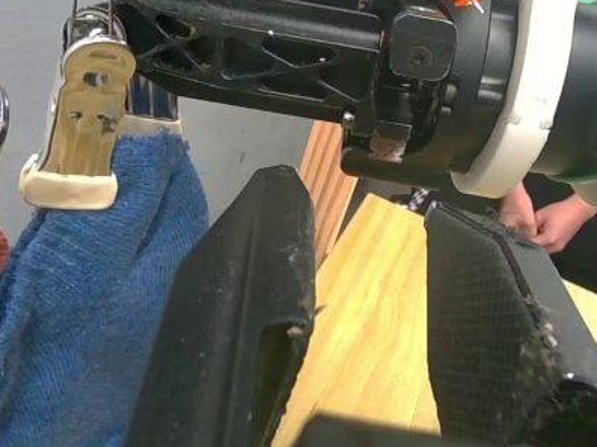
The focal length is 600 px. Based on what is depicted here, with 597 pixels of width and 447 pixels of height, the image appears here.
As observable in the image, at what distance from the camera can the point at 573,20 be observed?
12.6cm

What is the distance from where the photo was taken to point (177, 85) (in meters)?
0.127

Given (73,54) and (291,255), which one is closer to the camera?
(291,255)

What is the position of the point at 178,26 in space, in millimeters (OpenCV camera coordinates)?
(-25, -41, 121)

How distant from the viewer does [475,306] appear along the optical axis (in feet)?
0.257

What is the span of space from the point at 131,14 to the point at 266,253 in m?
0.071

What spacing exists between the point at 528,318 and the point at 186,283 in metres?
0.040

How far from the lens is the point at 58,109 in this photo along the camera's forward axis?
122 millimetres

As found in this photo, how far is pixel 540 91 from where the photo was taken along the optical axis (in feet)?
0.403

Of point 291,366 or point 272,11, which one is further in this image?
point 272,11

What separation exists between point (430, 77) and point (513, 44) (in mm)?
23

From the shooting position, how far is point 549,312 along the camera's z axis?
0.225 feet

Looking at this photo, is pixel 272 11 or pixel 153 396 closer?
pixel 153 396

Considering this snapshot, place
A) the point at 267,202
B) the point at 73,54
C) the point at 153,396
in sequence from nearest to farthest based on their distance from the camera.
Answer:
the point at 153,396
the point at 267,202
the point at 73,54

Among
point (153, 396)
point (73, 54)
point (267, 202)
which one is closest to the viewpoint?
point (153, 396)

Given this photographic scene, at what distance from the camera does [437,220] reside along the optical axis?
0.098 metres

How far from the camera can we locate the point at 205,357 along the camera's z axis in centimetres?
6.0

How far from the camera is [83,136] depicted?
0.416 ft

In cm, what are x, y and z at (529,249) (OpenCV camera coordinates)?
(3.2, 0.4, 8.1)

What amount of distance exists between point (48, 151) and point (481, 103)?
3.71 inches

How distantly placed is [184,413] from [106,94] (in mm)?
85

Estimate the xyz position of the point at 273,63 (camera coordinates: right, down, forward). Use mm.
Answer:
(-5, -34, 123)

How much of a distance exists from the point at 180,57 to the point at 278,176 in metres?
0.050
